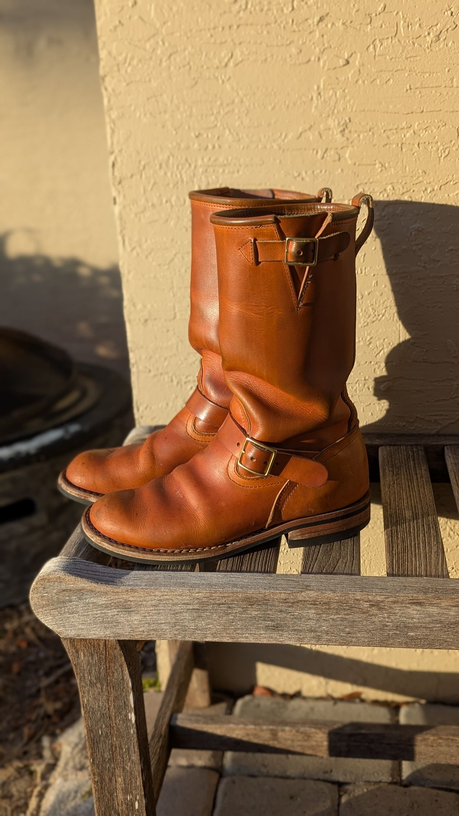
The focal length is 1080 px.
As the crow flies, the boot shaft at pixel <289, 318> to the boot sole at pixel <218, 551> is 0.243 meters.
The depth at the concrete paver at pixel <311, 762> is 1.446 meters.
The camera is separated from the pair of leather boots at pixel <248, 394> by 1.048 meters.
